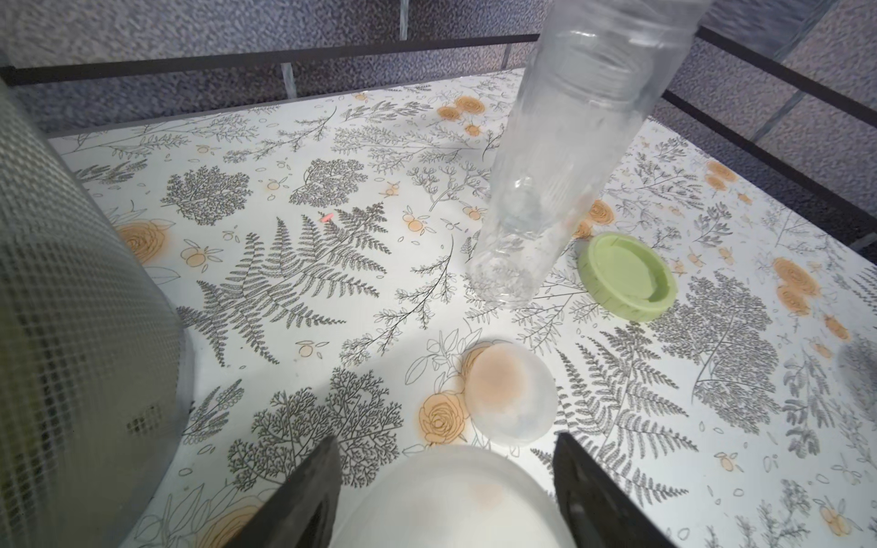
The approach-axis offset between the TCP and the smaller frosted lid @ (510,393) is 0.07 meters.
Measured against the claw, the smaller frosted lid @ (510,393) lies right.
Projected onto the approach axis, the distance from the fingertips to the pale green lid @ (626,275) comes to 0.17 meters.
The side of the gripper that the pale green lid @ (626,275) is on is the right.
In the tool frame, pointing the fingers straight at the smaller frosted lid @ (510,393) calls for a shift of 0.04 meters to the right and 0.06 meters down.
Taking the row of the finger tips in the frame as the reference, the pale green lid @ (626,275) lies above it.
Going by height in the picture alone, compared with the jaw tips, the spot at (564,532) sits lower.
